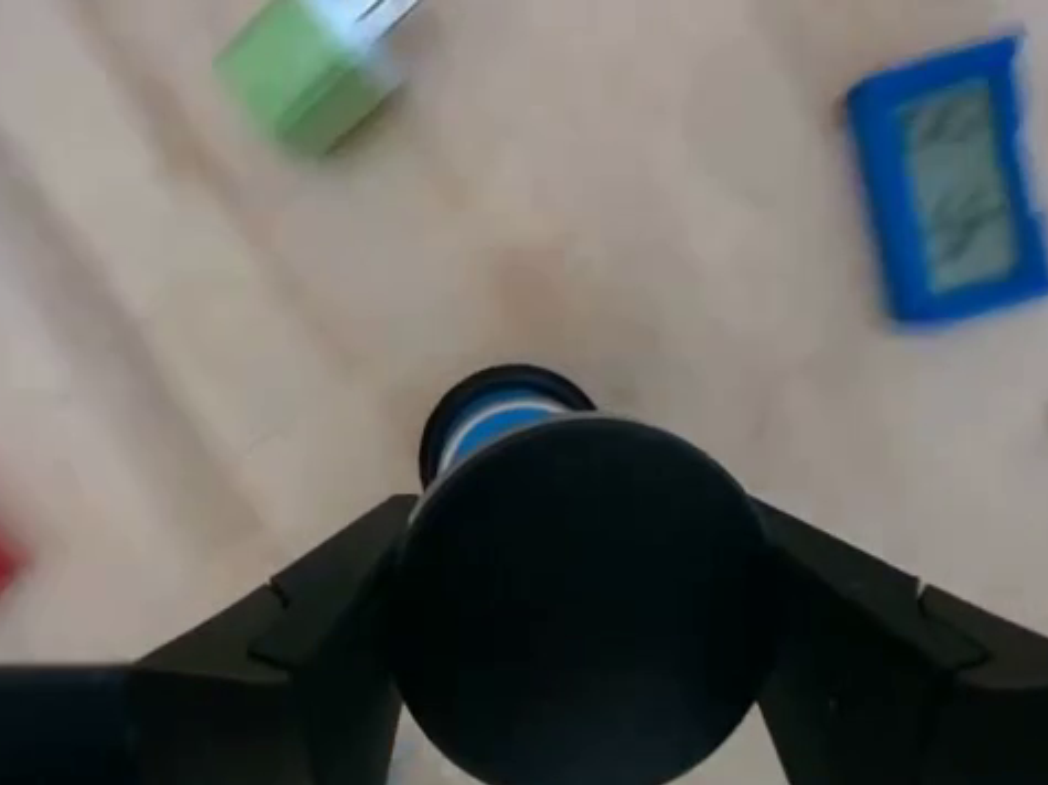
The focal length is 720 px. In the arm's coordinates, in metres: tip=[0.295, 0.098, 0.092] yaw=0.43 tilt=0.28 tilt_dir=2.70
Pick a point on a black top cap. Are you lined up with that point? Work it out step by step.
Black top cap: at (579, 638)
Spot straight below the gripper: (565, 520)
Gap right in the image ~ 0.004 m
Gap up in the image ~ -0.006 m
Image right, in the arm's axes = (cos(yaw), sin(yaw)) = (cos(0.43), sin(0.43)) = (0.909, 0.417)
Image up, in the arm's axes = (-sin(yaw), cos(yaw)) = (-0.417, 0.909)
Move = gap right * image right + gap up * image up = 0.004 * (0.909, 0.417) + (-0.006) * (-0.417, 0.909) = (0.006, -0.004) m
New position = tip + move = (0.295, 0.098) + (0.006, -0.004) = (0.301, 0.094) m
Distance to move = sqrt(0.006**2 + (-0.004)**2) = 0.007 m
Lined up (within 0.02 m)? 0.007 < 0.02, so yes
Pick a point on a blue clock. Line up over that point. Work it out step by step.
Blue clock: at (963, 243)
Spot straight below the gripper: (565, 520)
Gap right in the image ~ 0.088 m
Gap up in the image ~ 0.046 m
Image right, in the arm's axes = (cos(yaw), sin(yaw)) = (cos(0.43), sin(0.43)) = (0.909, 0.417)
Image up, in the arm's axes = (-sin(yaw), cos(yaw)) = (-0.417, 0.909)
Move = gap right * image right + gap up * image up = 0.088 * (0.909, 0.417) + 0.046 * (-0.417, 0.909) = (0.061, 0.079) m
New position = tip + move = (0.295, 0.098) + (0.061, 0.079) = (0.356, 0.177) m
Distance to move = sqrt(0.061**2 + 0.079**2) = 0.100 m
Lined up before the move (within 0.02 m)? 0.100 >= 0.02, so no
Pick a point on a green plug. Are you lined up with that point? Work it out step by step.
Green plug: at (305, 69)
Spot straight below the gripper: (565, 520)
Gap right in the image ~ -0.067 m
Gap up in the image ~ 0.086 m
Image right, in the arm's axes = (cos(yaw), sin(yaw)) = (cos(0.43), sin(0.43)) = (0.909, 0.417)
Image up, in the arm's axes = (-sin(yaw), cos(yaw)) = (-0.417, 0.909)
Move = gap right * image right + gap up * image up = -0.067 * (0.909, 0.417) + 0.086 * (-0.417, 0.909) = (-0.097, 0.050) m
New position = tip + move = (0.295, 0.098) + (-0.097, 0.050) = (0.198, 0.148) m
Distance to move = sqrt((-0.097)**2 + 0.050**2) = 0.109 m
Lined up (within 0.02 m)? 0.109 >= 0.02, so no
